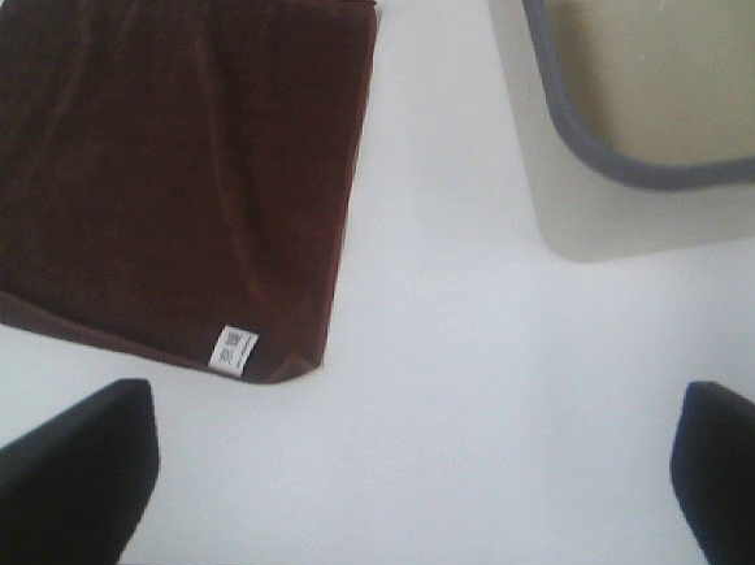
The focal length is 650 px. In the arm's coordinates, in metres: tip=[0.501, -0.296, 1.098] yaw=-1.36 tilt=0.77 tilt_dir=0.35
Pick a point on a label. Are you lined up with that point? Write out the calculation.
Label: at (235, 344)
Spot straight below the gripper: (469, 501)
Error right in the image ≈ -0.163 m
Error up in the image ≈ 0.105 m
Image right, in the arm's axes = (cos(yaw), sin(yaw)) = (cos(-1.36), sin(-1.36)) = (0.209, -0.978)
Image up, in the arm's axes = (-sin(yaw), cos(yaw)) = (0.978, 0.209)
Move = error right × image right + error up × image up = -0.163 × (0.209, -0.978) + 0.105 × (0.978, 0.209) = (0.069, 0.181) m
New position = tip + move = (0.501, -0.296) + (0.069, 0.181) = (0.570, -0.115) m
Distance to move = √(0.069² + 0.181²) = 0.194 m
Lined up (within 0.02 m)? 0.194 ≥ 0.02, so no
